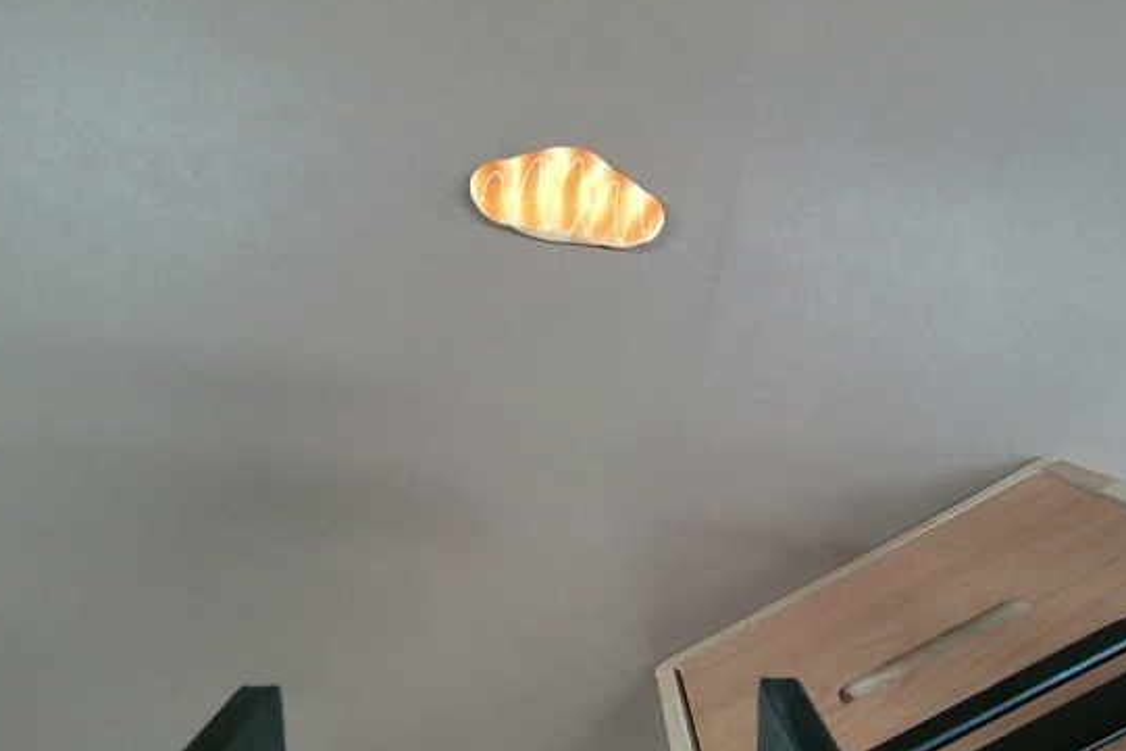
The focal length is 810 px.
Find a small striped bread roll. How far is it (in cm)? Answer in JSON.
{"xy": [558, 194], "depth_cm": 53.6}
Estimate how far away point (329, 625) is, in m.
0.611
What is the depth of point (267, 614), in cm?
61.0
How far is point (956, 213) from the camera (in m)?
0.570
